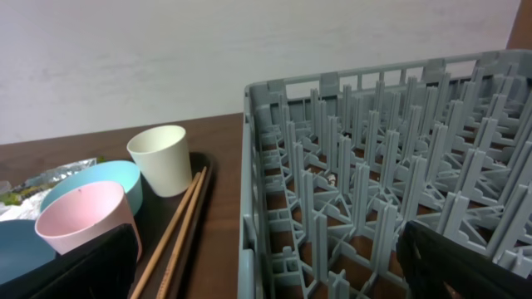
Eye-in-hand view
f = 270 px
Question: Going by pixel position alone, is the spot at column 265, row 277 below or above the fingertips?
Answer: In the picture, the spot at column 265, row 277 is below the fingertips.

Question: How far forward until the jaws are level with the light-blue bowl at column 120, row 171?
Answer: The light-blue bowl at column 120, row 171 is 26.5 cm ahead.

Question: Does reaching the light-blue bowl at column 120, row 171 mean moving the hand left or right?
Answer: Left for the light-blue bowl at column 120, row 171.

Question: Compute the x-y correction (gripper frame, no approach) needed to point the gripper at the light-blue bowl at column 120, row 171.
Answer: You'd move 20.7 cm to the left and 12.0 cm down.

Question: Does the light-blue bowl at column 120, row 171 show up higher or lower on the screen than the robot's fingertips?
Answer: In the image, the light-blue bowl at column 120, row 171 appears higher than the robot's fingertips.

